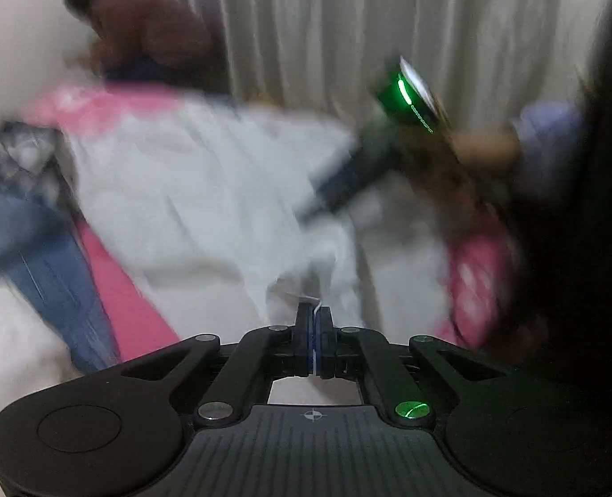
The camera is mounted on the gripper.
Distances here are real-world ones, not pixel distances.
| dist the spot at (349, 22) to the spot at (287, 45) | 30.7 cm |
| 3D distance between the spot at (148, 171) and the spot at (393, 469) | 49.9 cm |
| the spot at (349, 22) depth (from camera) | 97.1 cm |
